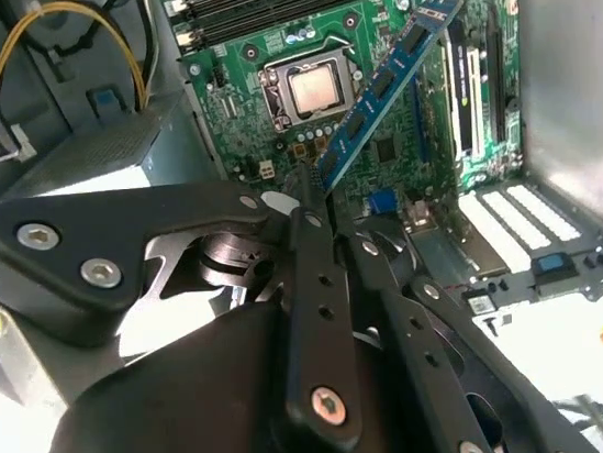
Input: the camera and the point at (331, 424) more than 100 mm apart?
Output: nope
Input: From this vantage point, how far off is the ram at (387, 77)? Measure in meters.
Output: 0.159 m
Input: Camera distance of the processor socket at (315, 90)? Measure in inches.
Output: 12.9 in
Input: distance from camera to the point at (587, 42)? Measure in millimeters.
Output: 263 mm
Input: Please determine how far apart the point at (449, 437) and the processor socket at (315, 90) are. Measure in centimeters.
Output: 29.1 cm
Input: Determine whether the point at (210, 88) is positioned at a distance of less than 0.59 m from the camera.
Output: yep
